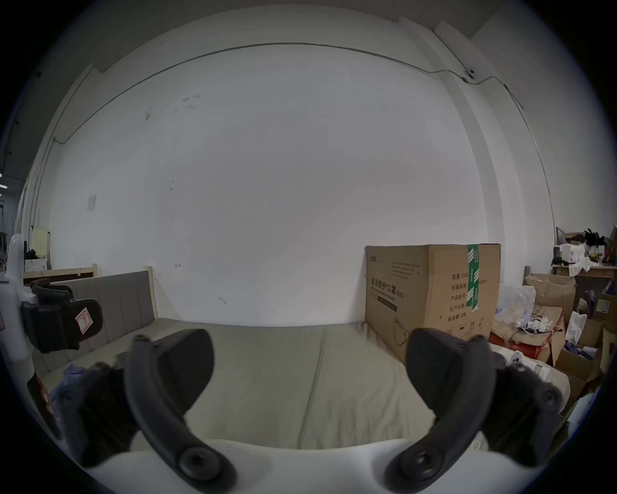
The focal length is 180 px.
Prompt: Depth-wise, pixel (158, 155) or pixel (283, 397): which comes first?
Response: Pixel (283, 397)

Prompt: From the viewpoint of this shot, is pixel (307, 361) under 30 cm away? (yes/no)
Response: No

Prompt: distance camera pixel (370, 176)
Response: 113.4 cm

Prompt: What's the camera depth reading for pixel (421, 236)?
Response: 115.6 cm

Prompt: Work out how far pixel (242, 177) is from the camera's viewpoint.
Response: 107.7 cm

Prompt: Looking at this photo, what's the depth of pixel (289, 190)?
Response: 109.9 cm

